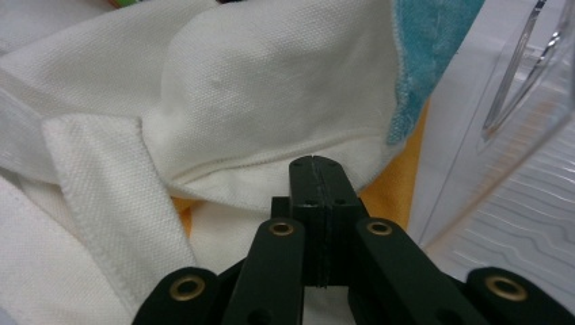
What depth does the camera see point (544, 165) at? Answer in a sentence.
Looking through the camera, point (544, 165) is about 11.9 centimeters away.

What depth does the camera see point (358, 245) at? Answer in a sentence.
Looking through the camera, point (358, 245) is about 6.9 centimeters away.

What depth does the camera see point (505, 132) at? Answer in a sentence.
Looking through the camera, point (505, 132) is about 13.0 centimeters away.

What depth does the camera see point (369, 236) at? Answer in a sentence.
Looking through the camera, point (369, 236) is about 6.8 centimeters away.

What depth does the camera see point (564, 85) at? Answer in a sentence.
Looking through the camera, point (564, 85) is about 14.5 centimeters away.

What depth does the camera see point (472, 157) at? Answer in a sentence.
Looking through the camera, point (472, 157) is about 12.2 centimeters away.

